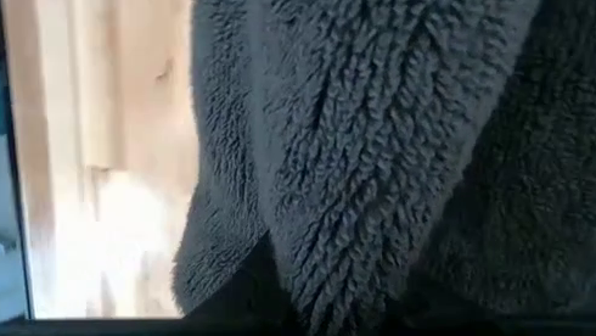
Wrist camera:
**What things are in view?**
A dark grey towel and a light wooden surface

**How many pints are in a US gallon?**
8 pints

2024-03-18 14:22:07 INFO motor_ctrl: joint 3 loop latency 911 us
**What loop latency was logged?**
The logged loop latency was 911 us.

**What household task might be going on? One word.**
Folding

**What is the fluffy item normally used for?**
Drying things

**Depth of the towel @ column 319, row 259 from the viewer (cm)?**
About 6.9 centimeters

